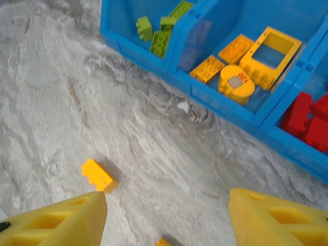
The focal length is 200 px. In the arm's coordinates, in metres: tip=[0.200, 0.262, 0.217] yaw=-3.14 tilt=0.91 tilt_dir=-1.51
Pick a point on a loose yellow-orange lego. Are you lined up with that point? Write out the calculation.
Loose yellow-orange lego: pixel (98, 175)
Spot straight below the gripper: (177, 215)
Error right in the image ~ -0.104 m
Error up in the image ~ 0.050 m
Image right, in the arm's axes = (cos(yaw), sin(yaw)) = (cos(-3.14), sin(-3.14)) = (-1.000, -0.002)
Image up, in the arm's axes = (-sin(yaw), cos(yaw)) = (0.002, -1.000)
Move = error right * image right + error up * image up = -0.104 * (-1.000, -0.002) + 0.050 * (0.002, -1.000) = (0.104, -0.050) m
Target = tip + move = (0.200, 0.262) + (0.104, -0.050) = (0.304, 0.212) m
Distance to move = sqrt(0.104**2 + (-0.050)**2) = 0.115 m
Lined up (within 0.02 m)? 0.115 >= 0.02, so no
